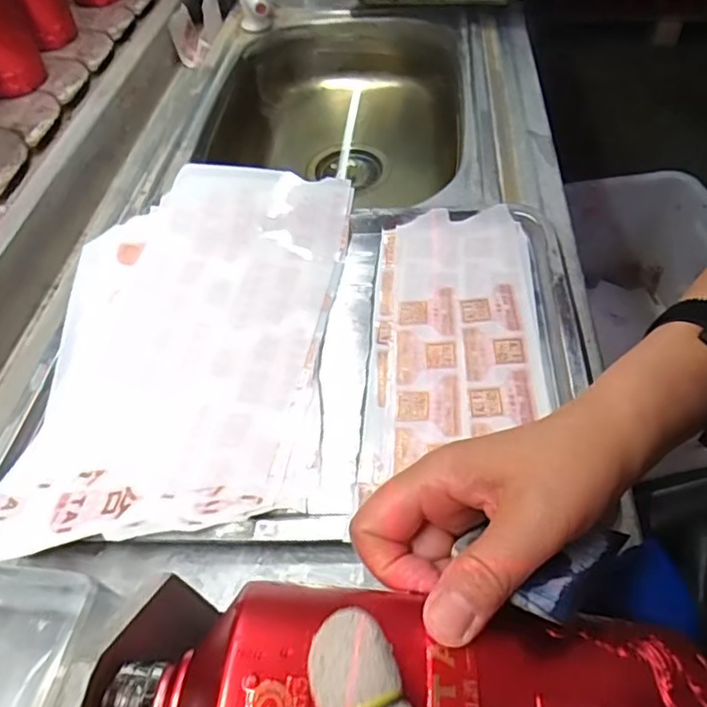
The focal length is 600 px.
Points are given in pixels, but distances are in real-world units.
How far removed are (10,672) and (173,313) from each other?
0.842 ft

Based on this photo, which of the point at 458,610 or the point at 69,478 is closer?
the point at 458,610

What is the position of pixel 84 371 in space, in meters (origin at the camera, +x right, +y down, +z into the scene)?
(-0.194, 0.011, 0.463)

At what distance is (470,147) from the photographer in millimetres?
580

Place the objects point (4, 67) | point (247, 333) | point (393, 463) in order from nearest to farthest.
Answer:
point (393, 463), point (247, 333), point (4, 67)

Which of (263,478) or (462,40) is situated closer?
(263,478)

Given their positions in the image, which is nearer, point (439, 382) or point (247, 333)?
point (439, 382)

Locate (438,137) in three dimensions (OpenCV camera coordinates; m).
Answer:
(0.112, -0.287, 0.761)

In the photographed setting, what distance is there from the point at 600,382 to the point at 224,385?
26.5 cm

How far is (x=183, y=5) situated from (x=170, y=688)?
82.6cm

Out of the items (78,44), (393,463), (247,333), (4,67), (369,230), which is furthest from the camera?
(78,44)

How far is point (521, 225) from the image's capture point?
1.616 ft

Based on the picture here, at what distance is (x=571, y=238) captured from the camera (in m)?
0.486

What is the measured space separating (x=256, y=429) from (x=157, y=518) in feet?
0.258

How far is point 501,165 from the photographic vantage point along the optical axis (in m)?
0.555

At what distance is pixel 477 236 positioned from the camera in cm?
49.8

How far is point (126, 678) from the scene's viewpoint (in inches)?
9.18

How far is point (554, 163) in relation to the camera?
0.550m

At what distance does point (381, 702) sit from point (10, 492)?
30.9 centimetres

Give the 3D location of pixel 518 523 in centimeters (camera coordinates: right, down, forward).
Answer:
(6.2, 6.2, 22.5)

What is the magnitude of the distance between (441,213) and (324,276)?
115 millimetres

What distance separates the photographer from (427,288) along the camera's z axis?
473mm

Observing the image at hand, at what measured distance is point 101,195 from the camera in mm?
656
